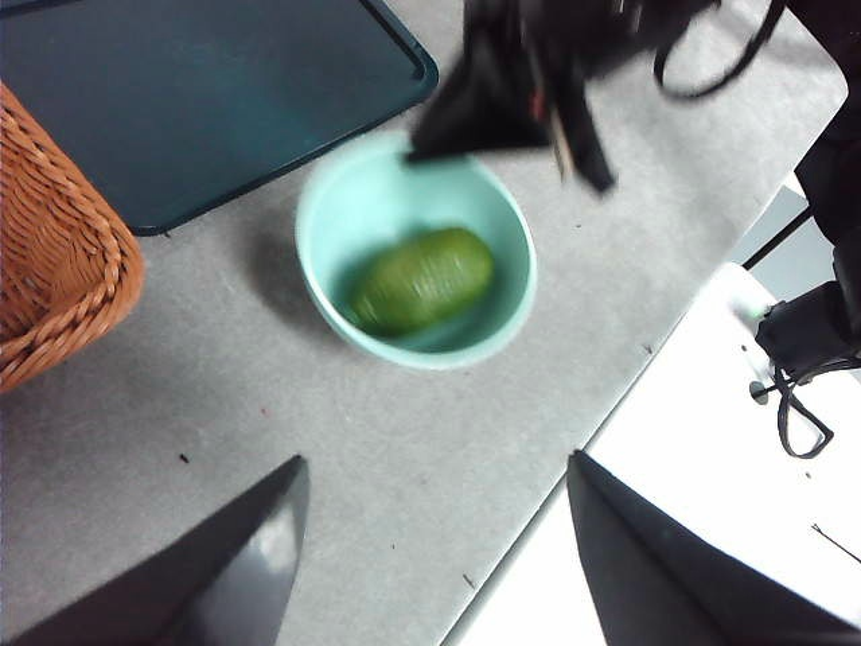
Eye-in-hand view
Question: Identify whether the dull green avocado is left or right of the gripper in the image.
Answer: I'm going with left.

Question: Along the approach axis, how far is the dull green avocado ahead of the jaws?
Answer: It's 22.1cm.

